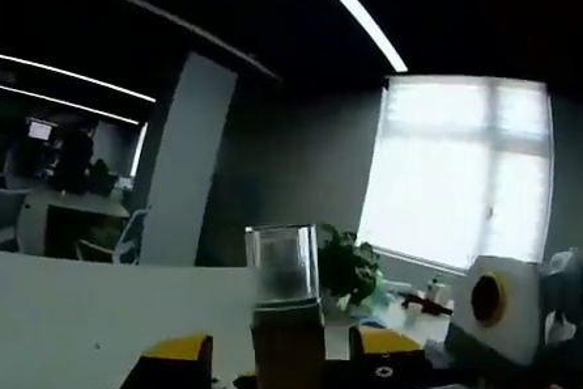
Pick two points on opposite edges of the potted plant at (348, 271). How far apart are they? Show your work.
Real size ≈ 33.2 cm
Edges: (348, 232), (348, 311)
Size in pixels = 311 - 232 = 79 px
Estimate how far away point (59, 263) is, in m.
0.784
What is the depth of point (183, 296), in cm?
90.9
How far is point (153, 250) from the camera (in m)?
2.871
